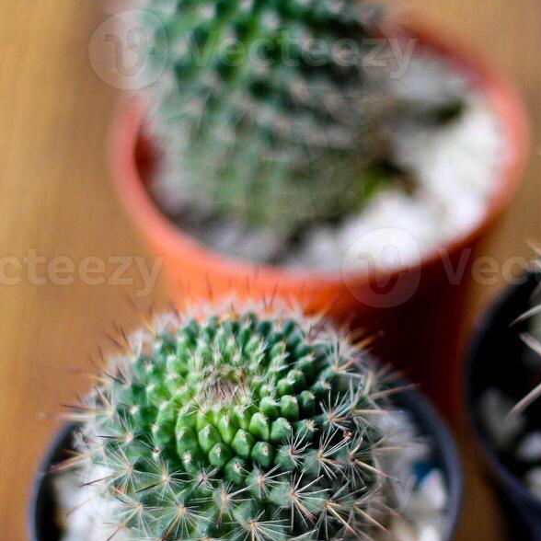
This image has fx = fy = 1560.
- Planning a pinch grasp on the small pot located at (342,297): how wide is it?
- About 0.054 m.
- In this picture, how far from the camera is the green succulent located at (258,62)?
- About 0.238 m from the camera.
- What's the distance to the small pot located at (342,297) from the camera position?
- It's 0.242 m away.
